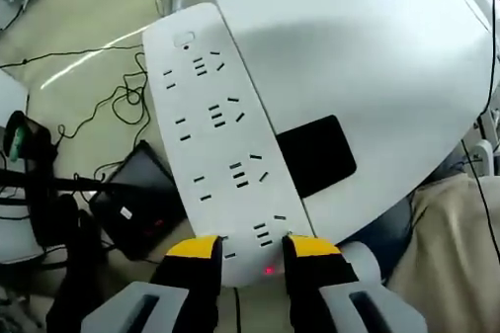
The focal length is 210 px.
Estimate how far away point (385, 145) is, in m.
0.16
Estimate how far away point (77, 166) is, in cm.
81.5
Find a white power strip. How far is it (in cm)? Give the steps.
Location: (233, 182)
Endpoints: (171, 164), (269, 125)
Size in pixels = √((269 − 171)² + (164 − 125)²) = 105 px
Real size ≈ 7.1 cm
Depth = focal length × real size / size in pixels = 210 × 7.1 / 105 = 14.2 cm
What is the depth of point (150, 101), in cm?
90.6
